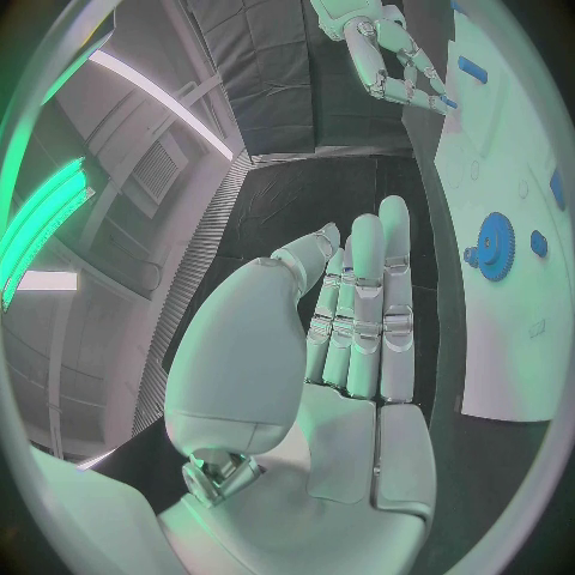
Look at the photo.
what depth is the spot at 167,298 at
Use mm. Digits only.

1253

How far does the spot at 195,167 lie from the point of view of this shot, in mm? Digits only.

1661

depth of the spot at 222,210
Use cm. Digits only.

134.5

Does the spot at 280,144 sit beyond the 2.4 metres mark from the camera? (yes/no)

no

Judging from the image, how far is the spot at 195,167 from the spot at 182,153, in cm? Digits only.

22.6

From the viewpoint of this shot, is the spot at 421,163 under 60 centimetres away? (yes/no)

yes

